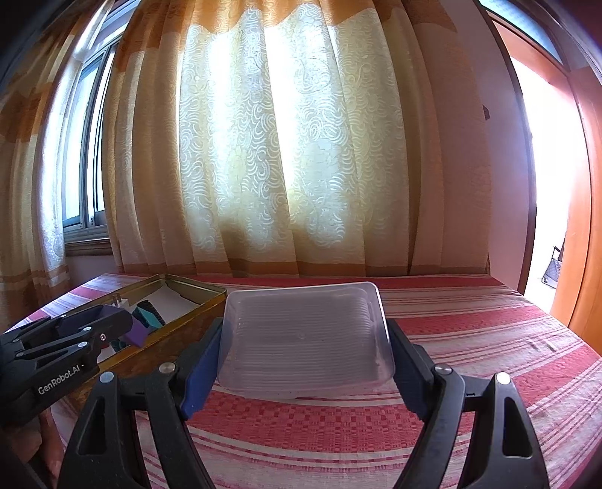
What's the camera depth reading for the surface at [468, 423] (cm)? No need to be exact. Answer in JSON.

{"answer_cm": 13}

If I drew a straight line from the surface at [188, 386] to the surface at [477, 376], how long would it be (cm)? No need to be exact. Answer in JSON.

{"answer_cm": 29}

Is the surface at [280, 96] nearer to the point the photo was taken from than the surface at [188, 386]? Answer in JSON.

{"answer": false}

